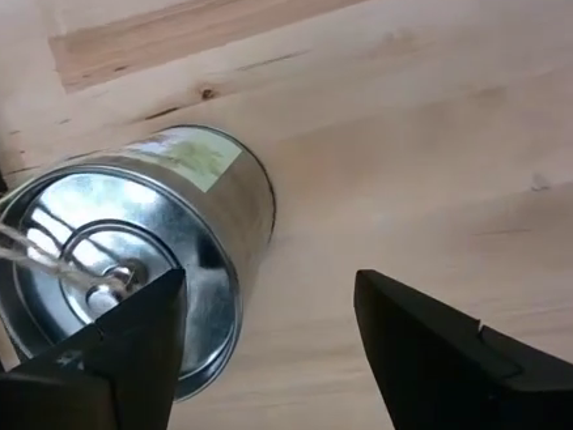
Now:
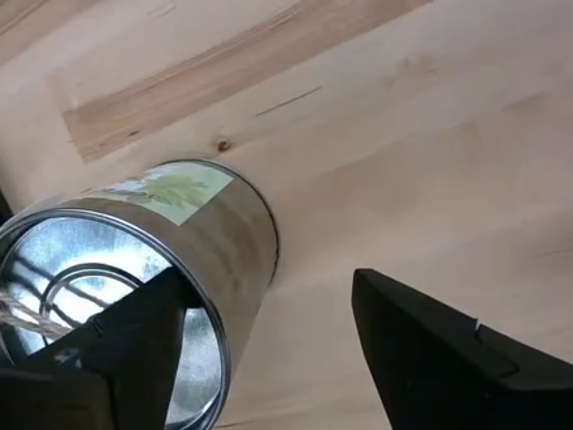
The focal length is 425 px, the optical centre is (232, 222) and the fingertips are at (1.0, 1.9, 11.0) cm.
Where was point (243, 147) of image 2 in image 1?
[228, 97]
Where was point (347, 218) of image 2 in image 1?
[324, 179]
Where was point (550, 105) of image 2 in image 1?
[511, 98]
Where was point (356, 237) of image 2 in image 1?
[330, 196]
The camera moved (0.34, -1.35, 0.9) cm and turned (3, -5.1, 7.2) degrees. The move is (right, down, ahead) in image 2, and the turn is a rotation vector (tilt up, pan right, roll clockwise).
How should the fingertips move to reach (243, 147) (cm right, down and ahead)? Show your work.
Same point in image 1: (228, 97)
Lens distortion: small
Without the rotation = (228, 97) rotated by (-3, 5.1, -7.2) degrees = (252, 120)
Parallax in y = 120 - 147 = -27 px
Pixels from centre = 120 - 222 = -102 px
Depth = (focal length × move down - pixels from centre × move ahead) / parallax = (425 × (-1.35) - (-102) × 0.9) / (-27) = (-573.75 - (-91.8)) / (-27) = -481.95 / (-27) = 17.8 cm
Right of the camera = (x - centre x) × depth / focal length = (243 - 232) × 17.8 / 425 = 0.5 cm
Down from the camera = (y - centre y) × depth / focal length = (147 - 222) × 17.8 / 425 = -3.1 cm
From the fingertips = (right, down, depth) - fingertips = (0.5, -3.1, 17.8) - (1.0, 1.9, 11.0) = (-0.5, -5.0, 6.8) cm
If I closed now, would that point be between the fingertips? no
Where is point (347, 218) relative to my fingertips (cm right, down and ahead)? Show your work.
Same point in image 1: (324, 179)
Lens distortion: small
Without the rotation = (324, 179) rotated by (-3, 5.1, -7.2) degrees = (359, 187)
Parallax in y = 187 - 218 = -31 px
Pixels from centre = 187 - 222 = -35 px
Depth = (focal length × move down - pixels from centre × move ahead) / parallax = (425 × (-1.35) - (-35) × 0.9) / (-31) = (-573.75 - (-31.5)) / (-31) = -542.25 / (-31) = 17.5 cm
Right of the camera = (x - centre x) × depth / focal length = (347 - 232) × 17.5 / 425 = 4.7 cm
Down from the camera = (y - centre y) × depth / focal length = (218 - 222) × 17.5 / 425 = -0.2 cm
From the fingertips = (right, down, depth) - fingertips = (4.7, -0.2, 17.5) - (1.0, 1.9, 11.0) = (3.7, -2.1, 6.5) cm
If I closed now, would that point be between the fingertips? no
